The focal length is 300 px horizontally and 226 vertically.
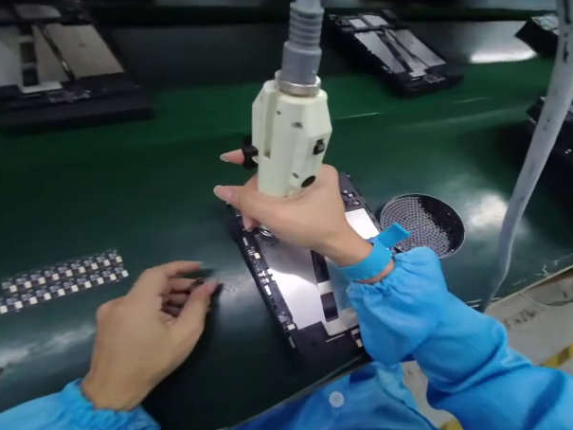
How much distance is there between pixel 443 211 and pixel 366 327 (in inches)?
8.70

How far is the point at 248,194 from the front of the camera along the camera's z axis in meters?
0.21

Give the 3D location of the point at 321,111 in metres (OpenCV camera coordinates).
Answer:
(0.017, -0.065, 0.145)

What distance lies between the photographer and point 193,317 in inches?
10.26

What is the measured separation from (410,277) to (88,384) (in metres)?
0.24

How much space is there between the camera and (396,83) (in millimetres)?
470

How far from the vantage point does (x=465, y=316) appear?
23.0 cm

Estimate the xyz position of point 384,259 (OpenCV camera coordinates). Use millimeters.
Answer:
(80, 48, 234)

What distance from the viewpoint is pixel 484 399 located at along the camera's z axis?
0.656ft

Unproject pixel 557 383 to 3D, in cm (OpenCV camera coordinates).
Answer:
(19.6, 16.3, 18.1)

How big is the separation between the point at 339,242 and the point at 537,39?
0.92m

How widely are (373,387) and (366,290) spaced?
0.849ft

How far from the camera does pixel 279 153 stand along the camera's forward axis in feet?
0.56

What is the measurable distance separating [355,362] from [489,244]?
0.906 feet

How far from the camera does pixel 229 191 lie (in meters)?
0.22

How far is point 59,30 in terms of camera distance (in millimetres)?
451

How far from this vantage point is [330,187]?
21.5 cm

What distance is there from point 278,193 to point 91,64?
0.39 metres
